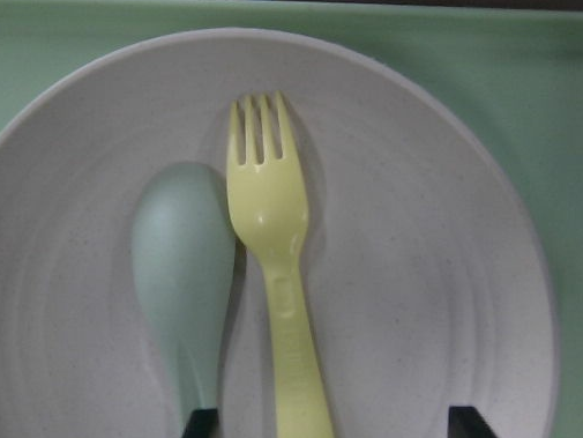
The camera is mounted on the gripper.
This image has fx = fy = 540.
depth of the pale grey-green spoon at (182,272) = 17 centimetres.
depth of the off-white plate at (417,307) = 18 centimetres.
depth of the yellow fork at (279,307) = 18 centimetres.
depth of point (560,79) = 18 centimetres.
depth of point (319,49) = 16 centimetres.
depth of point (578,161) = 18 centimetres.
